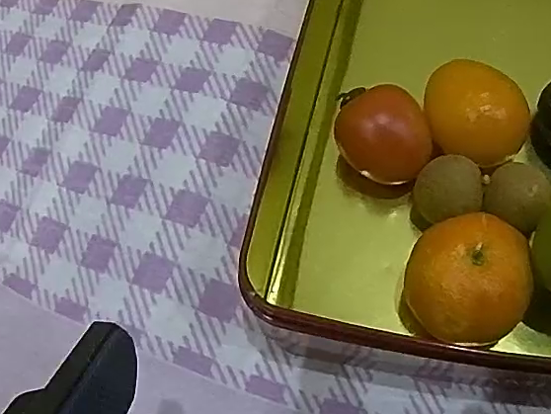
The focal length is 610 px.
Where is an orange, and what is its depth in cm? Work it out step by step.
Pixel: (468, 269)
Edge pixels: (404, 278), (532, 278)
Span in pixels = 532 - 404 = 128 px
True span ≈ 3.9 cm
Distance = focal length · true span / span in pixels = 610 · 3.9 / 128 = 18.6 cm
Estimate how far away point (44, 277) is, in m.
0.207
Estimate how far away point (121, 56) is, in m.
0.254
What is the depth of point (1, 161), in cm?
23.2
